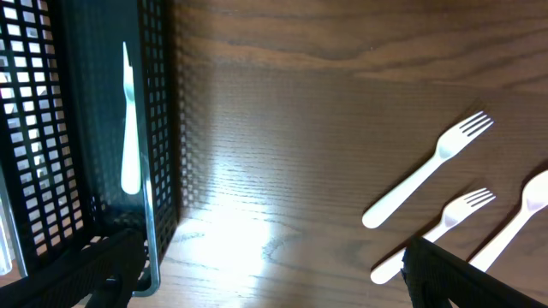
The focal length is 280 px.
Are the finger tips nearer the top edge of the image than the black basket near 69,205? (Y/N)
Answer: N.
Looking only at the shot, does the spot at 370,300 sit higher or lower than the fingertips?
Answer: Lower.
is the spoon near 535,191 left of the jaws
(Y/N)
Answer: N.
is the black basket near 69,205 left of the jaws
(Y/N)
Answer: Y.
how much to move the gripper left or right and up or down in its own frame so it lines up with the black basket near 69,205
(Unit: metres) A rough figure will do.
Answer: left: 0.21, down: 0.10
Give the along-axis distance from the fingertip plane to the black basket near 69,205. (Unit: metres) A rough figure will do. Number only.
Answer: 0.17
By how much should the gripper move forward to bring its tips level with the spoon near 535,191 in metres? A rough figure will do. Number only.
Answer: 0.18
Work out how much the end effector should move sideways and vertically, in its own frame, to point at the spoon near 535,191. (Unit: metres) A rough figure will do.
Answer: right: 0.28, down: 0.09
